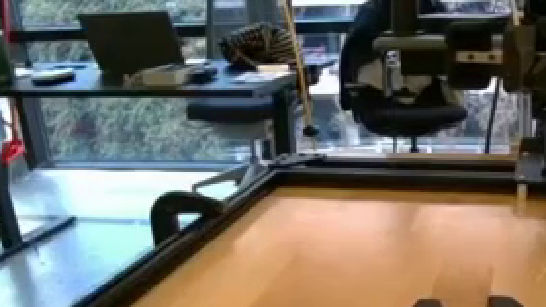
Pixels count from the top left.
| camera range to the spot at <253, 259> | 618 mm. |
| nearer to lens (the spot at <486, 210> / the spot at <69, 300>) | The spot at <486, 210>. |
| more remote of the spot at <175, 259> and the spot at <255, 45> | The spot at <255, 45>. |
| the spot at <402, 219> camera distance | 673 mm. |
